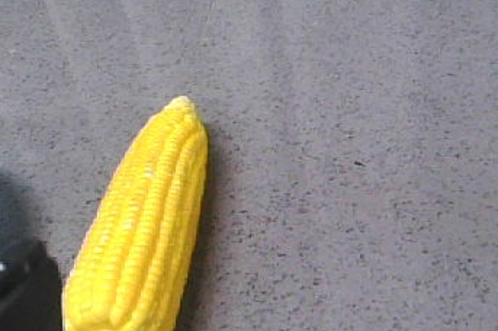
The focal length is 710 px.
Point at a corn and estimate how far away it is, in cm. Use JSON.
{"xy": [122, 295], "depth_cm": 28.7}
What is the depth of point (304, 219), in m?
0.37
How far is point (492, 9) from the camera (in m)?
0.53
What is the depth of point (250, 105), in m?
0.47
